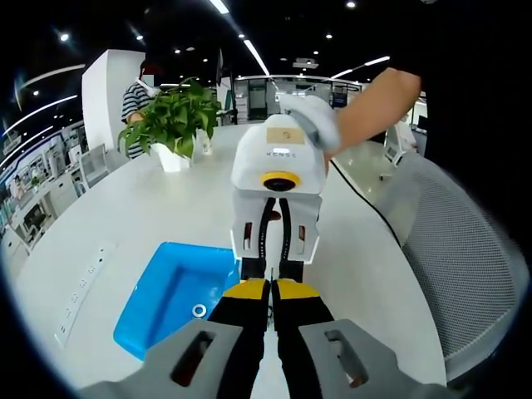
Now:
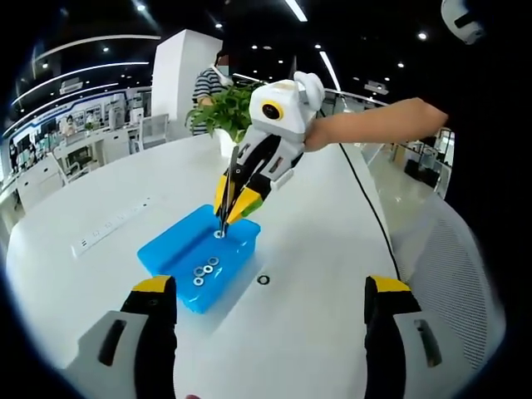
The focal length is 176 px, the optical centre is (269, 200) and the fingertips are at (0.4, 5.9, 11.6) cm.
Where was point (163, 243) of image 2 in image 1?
[136, 308]
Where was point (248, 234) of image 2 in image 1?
[228, 264]
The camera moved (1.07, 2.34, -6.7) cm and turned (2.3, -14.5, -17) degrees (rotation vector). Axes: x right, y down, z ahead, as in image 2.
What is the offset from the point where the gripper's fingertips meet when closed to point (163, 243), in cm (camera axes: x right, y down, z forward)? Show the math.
Same point in image 1: (136, 308)
Lens distortion: too large to triangulate
Estimated depth ≈ 23.2 cm
Right of the camera ≈ -16.5 cm
Down from the camera ≈ 6.7 cm
Offset = (right, down, depth) − fingertips = (-16.5, 6.7, 23.2) − (0.4, 5.9, 11.6) = (-16.9, 0.8, 11.6) cm
Between the fingers? no
